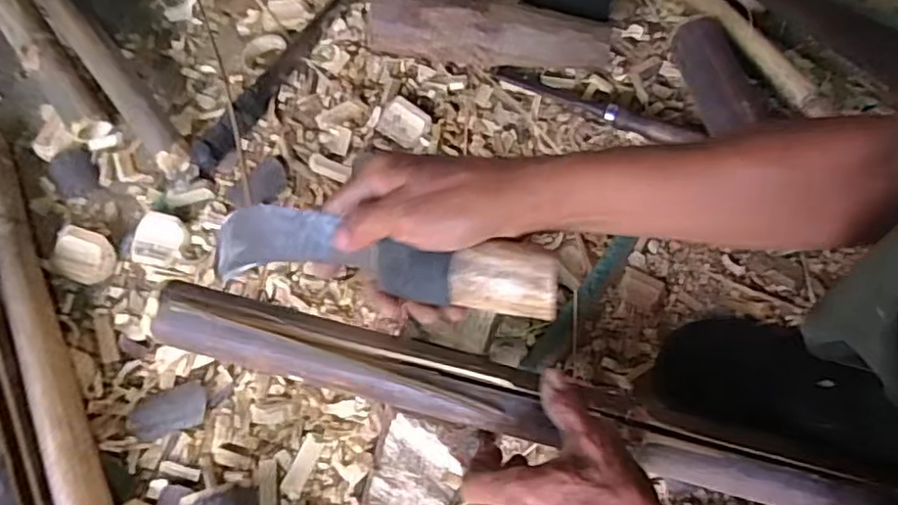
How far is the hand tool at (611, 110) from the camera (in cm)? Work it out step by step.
Edge pixels: (495, 75), (695, 142)
True size across the line of sight ≈ 22.6 cm
Size in the image = √((695 - 495)² + (142 - 75)²) = 211 px
Focal length ≈ 640 px
Depth = focal length × true size / size in the image = 640 × 22.6 / 211 = 68.5 cm
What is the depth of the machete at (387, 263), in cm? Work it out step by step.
Edge pixels: (216, 239), (558, 283)
True size across the line of sight ≈ 21.7 cm
Size in the image = √((558 - 216)² + (283 - 239)²) = 345 px
Depth = focal length × true size / size in the image = 640 × 21.7 / 345 = 40.3 cm
